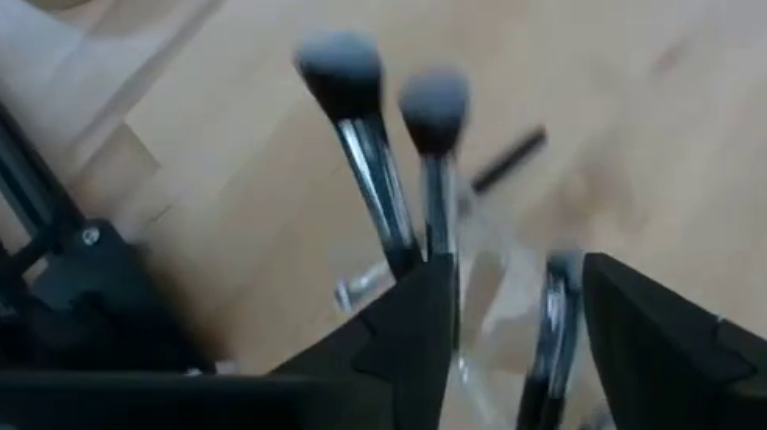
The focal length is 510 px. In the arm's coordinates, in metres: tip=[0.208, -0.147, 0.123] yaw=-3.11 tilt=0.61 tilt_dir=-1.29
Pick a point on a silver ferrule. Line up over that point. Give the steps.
Silver ferrule: at (360, 133)
Spot straight below the gripper: (527, 295)
Offset right in the picture ≈ -0.042 m
Offset up in the picture ≈ 0.042 m
Picture right, in the arm's axes = (cos(yaw), sin(yaw)) = (cos(-3.11), sin(-3.11)) = (-1.000, -0.032)
Picture up, in the arm's axes = (-sin(yaw), cos(yaw)) = (0.032, -1.000)
Move = offset right × picture right + offset up × picture up = -0.042 × (-1.000, -0.032) + 0.042 × (0.032, -1.000) = (0.043, -0.041) m
New position = tip + move = (0.208, -0.147) + (0.043, -0.041) = (0.251, -0.188) m
Distance to move = √(0.043² + (-0.041)²) = 0.059 m
Lined up before moving (within 0.02 m)? 0.059 ≥ 0.02, so no
